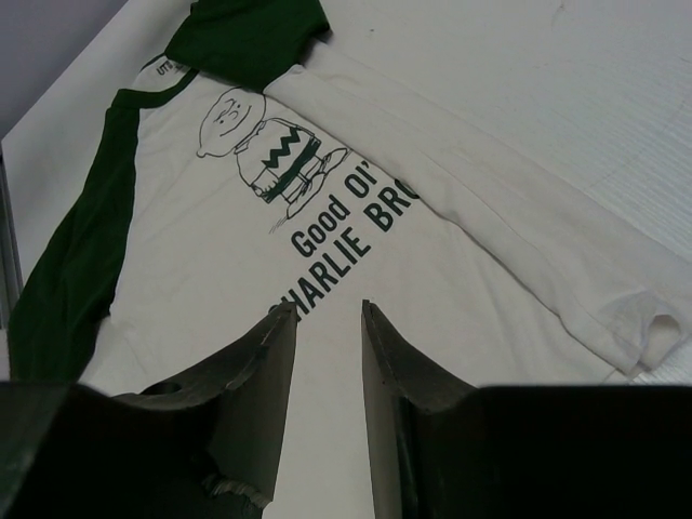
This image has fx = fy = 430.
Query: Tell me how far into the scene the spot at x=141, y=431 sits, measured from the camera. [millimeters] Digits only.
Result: 45
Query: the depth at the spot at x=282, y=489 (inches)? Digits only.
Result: 12.1
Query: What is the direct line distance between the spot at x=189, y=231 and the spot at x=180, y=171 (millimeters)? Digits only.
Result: 87
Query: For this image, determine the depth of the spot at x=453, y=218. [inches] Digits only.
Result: 12.3
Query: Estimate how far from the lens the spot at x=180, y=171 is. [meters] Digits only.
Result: 0.483
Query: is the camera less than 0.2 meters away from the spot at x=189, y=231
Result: No.
